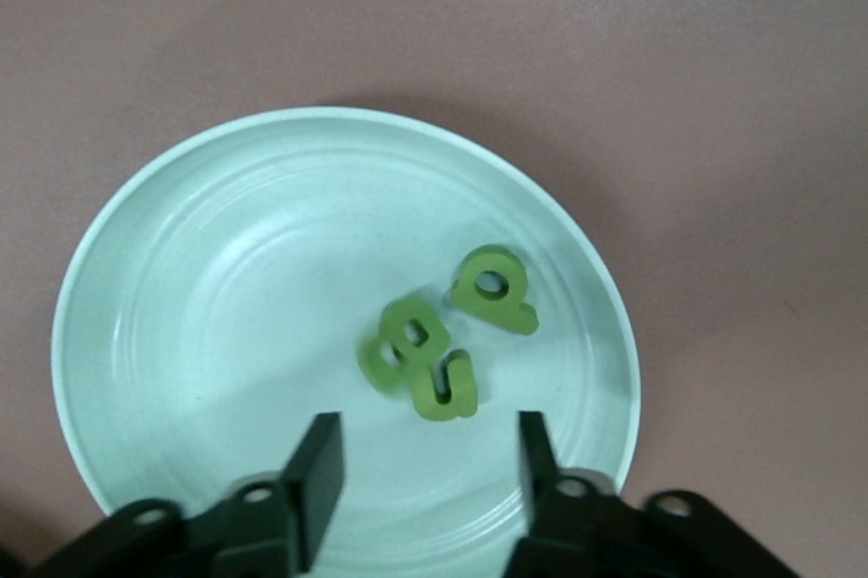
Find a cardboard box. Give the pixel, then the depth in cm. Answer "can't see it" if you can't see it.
can't see it
